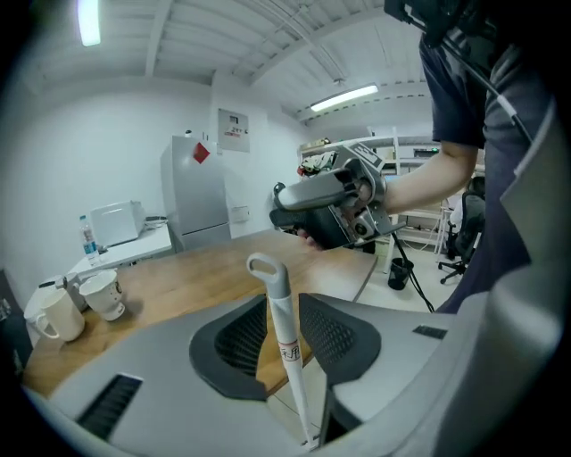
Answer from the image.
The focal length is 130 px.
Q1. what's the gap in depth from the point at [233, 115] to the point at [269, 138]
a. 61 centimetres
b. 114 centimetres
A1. a

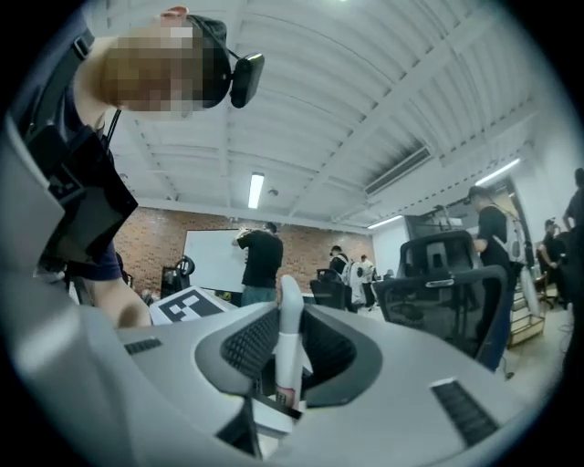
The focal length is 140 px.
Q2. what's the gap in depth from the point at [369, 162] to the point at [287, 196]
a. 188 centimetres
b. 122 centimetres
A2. b

